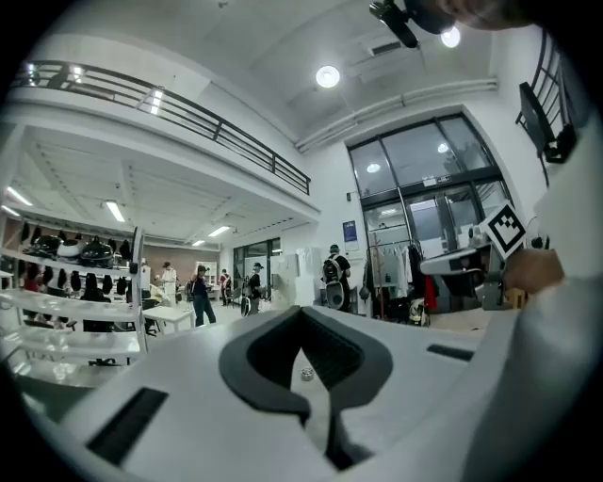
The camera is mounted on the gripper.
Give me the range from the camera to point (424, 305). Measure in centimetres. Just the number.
185.2
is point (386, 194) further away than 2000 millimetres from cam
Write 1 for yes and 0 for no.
1
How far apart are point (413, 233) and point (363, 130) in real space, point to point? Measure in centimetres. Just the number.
298.1
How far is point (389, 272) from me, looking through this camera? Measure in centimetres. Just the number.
253.9
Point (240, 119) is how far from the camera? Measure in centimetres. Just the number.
238.1
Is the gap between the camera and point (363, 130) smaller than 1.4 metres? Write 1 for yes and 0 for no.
0
